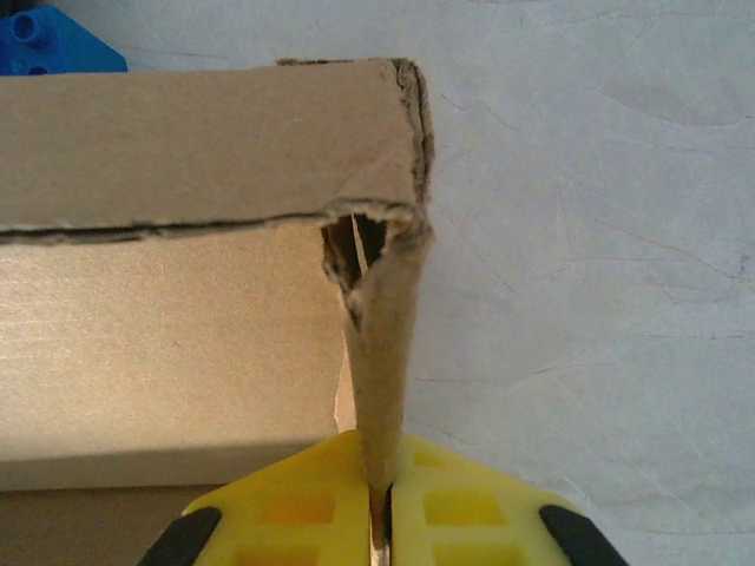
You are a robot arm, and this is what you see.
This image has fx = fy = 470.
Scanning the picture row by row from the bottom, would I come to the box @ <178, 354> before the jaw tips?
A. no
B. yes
A
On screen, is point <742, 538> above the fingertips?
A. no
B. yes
A
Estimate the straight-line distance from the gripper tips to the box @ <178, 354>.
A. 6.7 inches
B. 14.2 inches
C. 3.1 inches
C
